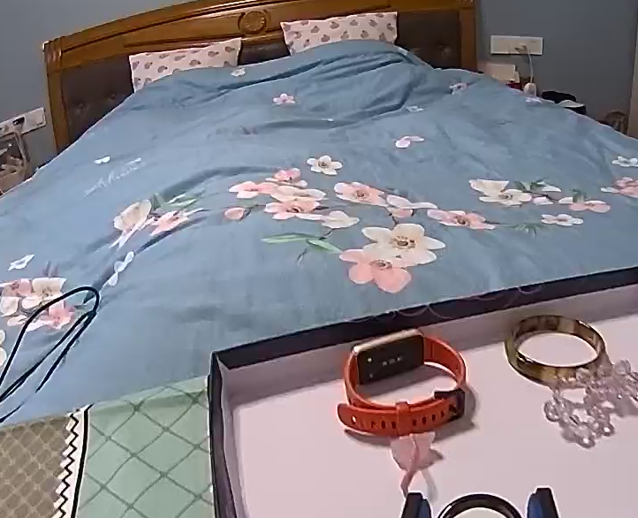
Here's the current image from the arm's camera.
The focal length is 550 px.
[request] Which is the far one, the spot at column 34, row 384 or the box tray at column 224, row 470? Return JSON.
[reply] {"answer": "spot at column 34, row 384"}
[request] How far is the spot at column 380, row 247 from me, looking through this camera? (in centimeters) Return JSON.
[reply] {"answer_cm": 60.2}
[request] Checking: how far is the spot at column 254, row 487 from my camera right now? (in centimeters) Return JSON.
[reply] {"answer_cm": 24.5}
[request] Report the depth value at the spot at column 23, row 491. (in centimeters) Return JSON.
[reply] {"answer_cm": 26.3}
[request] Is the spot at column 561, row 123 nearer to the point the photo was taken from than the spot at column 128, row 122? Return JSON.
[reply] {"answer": true}
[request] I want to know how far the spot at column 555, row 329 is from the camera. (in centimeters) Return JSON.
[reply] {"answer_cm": 32.3}
